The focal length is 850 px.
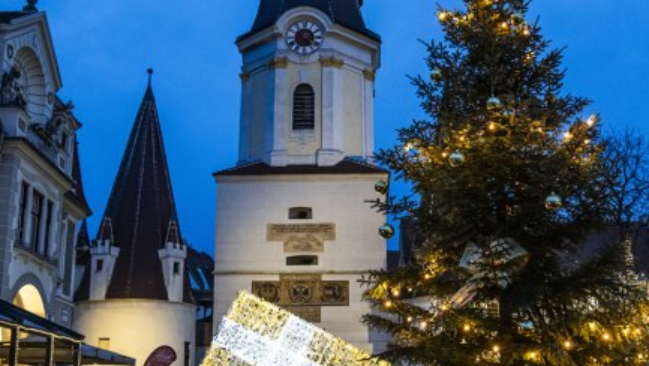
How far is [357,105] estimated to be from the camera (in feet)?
132

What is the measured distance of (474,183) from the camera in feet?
39.4

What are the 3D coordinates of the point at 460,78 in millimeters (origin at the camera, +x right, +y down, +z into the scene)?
(2119, -1620, 13089)

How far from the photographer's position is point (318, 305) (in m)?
36.0

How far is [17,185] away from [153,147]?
84.2 ft

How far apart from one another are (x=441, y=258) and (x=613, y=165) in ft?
11.3

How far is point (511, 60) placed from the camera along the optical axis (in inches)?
518

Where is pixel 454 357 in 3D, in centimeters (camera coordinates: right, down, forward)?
(177, 237, 1141)

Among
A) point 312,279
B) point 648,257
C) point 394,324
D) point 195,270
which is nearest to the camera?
point 394,324

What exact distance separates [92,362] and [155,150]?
22159 mm

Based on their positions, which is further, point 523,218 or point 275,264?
point 275,264

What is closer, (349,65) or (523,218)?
(523,218)

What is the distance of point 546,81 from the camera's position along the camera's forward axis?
13217 millimetres

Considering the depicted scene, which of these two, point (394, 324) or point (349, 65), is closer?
point (394, 324)

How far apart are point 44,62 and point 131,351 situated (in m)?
19.9

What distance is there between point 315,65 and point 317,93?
1392 mm

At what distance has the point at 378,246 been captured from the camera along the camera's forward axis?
36561mm

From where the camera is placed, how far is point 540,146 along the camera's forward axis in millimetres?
12019

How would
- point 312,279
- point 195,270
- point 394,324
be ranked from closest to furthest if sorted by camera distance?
point 394,324, point 312,279, point 195,270

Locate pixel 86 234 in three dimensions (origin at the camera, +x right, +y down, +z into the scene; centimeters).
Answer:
(-1312, 287, 4872)

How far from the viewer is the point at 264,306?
17870 mm

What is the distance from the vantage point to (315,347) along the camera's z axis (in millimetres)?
17525

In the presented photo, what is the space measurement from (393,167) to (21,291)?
15.7 m
